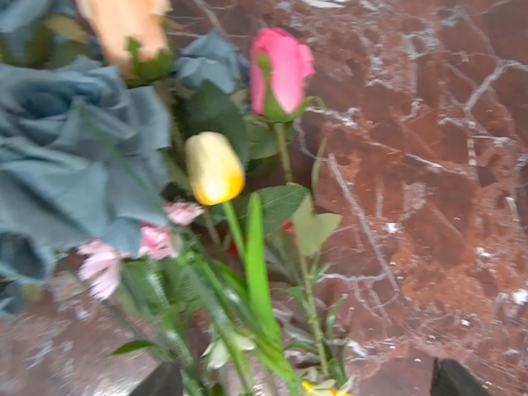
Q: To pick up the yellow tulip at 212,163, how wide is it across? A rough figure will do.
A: ~3 centimetres
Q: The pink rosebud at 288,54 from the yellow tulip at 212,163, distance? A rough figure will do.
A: ~9 centimetres
